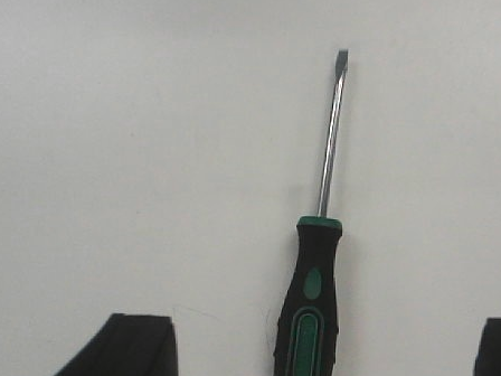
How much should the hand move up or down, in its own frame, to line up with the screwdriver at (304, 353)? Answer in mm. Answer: You'd move 96 mm down.
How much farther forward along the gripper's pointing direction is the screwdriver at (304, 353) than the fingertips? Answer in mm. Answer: 132 mm ahead.
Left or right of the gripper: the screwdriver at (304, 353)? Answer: Easy: left.
